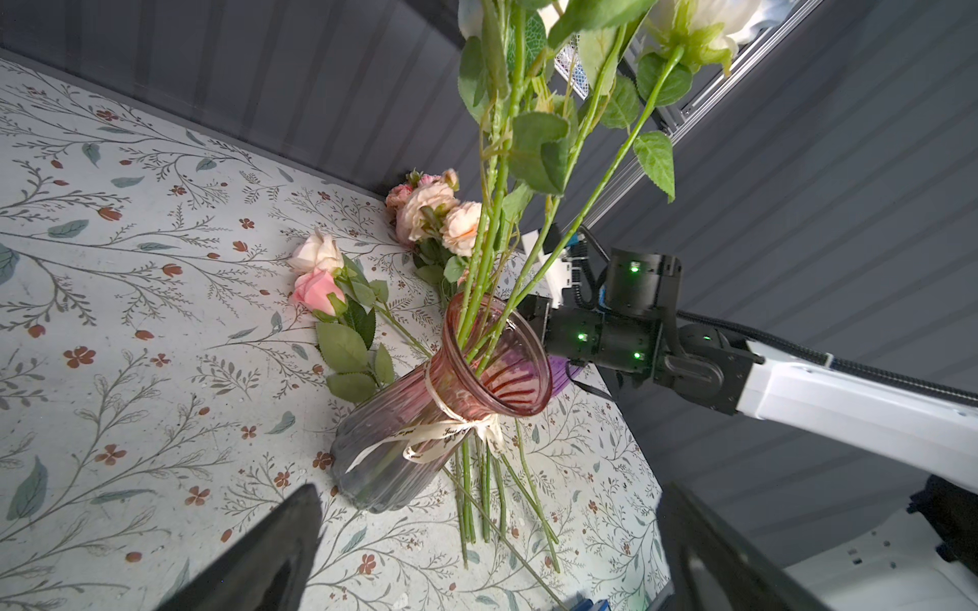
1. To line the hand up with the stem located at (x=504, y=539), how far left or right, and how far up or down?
Right by 2.1 centimetres, then down by 32.4 centimetres
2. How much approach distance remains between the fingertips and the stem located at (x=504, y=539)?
18.5 centimetres
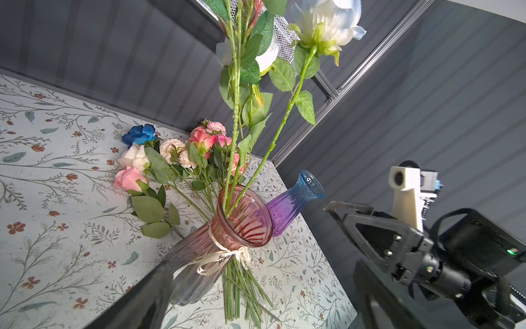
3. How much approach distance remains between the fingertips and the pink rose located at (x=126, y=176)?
26.2 centimetres
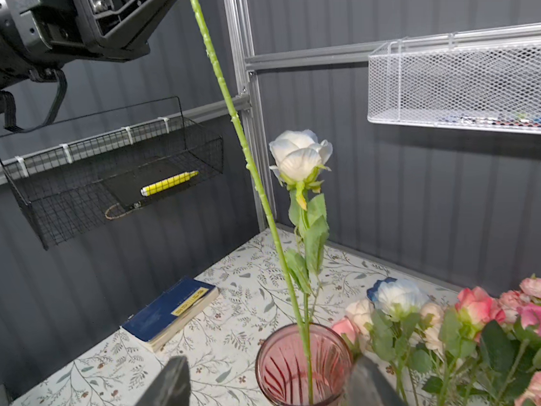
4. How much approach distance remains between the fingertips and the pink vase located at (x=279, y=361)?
17.9 centimetres
